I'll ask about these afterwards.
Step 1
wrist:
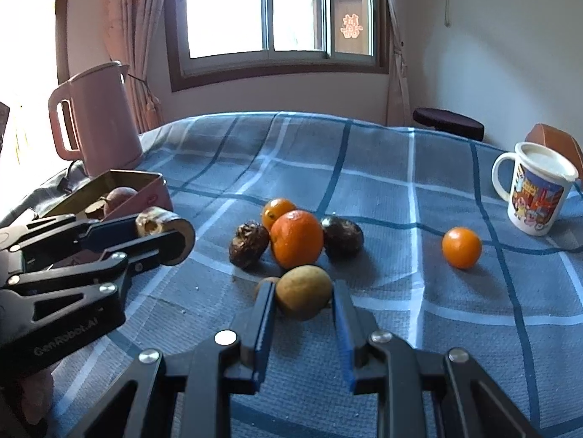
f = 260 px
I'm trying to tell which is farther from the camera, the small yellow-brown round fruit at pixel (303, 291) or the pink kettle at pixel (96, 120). the pink kettle
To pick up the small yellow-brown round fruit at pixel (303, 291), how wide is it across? 2.6 cm
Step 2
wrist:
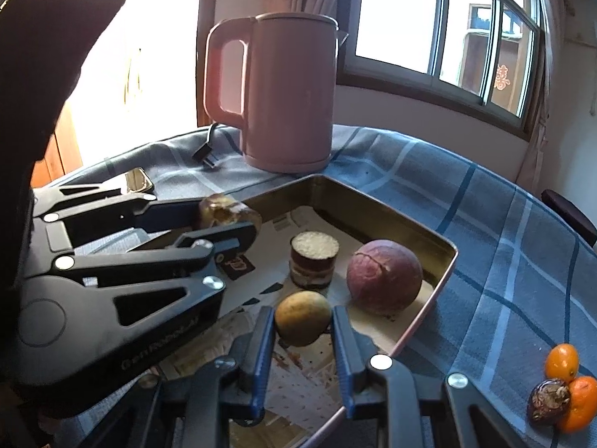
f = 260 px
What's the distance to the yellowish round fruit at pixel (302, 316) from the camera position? 10.5 cm
